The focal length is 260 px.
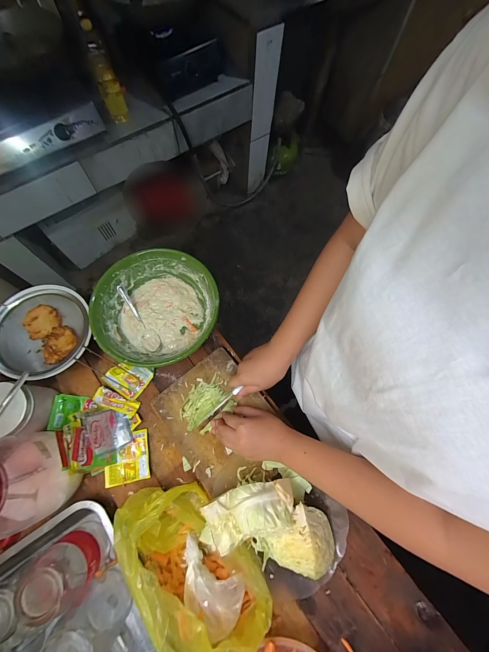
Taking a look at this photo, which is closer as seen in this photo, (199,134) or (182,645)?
(182,645)

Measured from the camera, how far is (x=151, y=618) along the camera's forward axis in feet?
1.045

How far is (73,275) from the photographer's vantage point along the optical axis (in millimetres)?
1334

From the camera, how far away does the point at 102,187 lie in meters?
1.029

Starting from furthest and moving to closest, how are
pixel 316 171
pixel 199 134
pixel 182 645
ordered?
pixel 316 171 → pixel 199 134 → pixel 182 645

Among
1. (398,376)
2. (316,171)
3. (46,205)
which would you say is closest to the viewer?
(398,376)

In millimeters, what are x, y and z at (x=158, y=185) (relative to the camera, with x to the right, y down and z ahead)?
(-450, -732, 1347)

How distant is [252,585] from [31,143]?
1.285 m

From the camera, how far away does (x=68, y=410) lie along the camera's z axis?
0.475m

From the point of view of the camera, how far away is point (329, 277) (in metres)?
0.389

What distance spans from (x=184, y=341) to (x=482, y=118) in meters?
0.493

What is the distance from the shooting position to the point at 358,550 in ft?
1.444

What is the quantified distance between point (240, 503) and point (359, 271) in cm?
36.1

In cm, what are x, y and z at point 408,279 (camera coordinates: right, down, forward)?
(12.4, -3.6, 20.2)

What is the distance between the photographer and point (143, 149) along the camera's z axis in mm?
1030

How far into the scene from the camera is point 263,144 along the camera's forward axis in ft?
4.731

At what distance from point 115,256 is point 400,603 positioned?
5.538 ft

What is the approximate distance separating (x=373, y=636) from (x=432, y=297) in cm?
54.9

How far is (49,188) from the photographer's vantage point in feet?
3.016

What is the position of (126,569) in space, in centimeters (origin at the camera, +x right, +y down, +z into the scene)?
(-16.0, 32.9, 34.1)

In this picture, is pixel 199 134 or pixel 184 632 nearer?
pixel 184 632

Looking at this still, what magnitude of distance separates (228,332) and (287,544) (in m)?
0.958

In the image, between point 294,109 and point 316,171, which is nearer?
point 294,109
